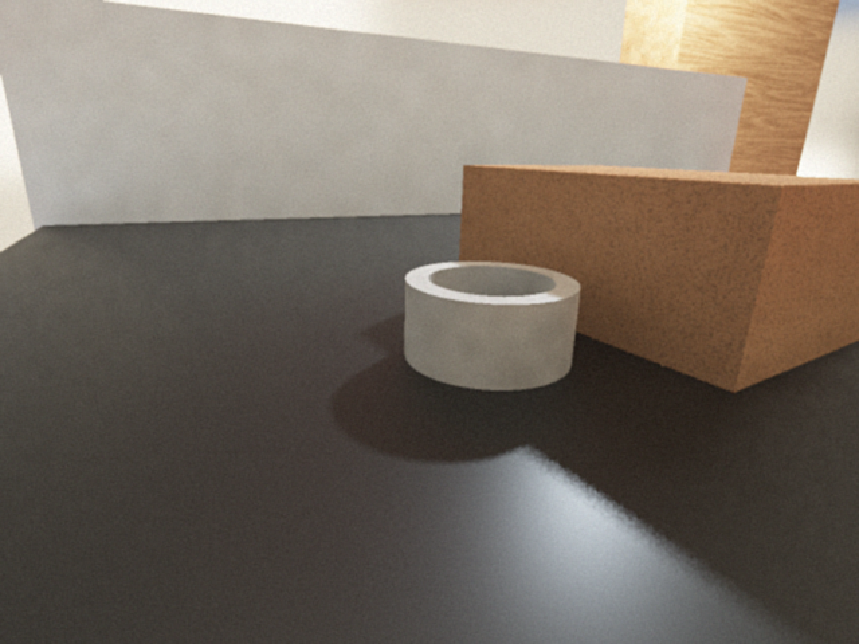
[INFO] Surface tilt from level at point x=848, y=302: 90 degrees
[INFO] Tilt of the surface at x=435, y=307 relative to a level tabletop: 90 degrees
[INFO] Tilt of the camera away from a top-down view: 71 degrees
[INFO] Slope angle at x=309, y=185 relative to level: 90 degrees
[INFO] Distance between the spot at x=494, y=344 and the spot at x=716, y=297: 12.4 cm
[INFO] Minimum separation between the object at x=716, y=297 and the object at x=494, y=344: 3.0 cm
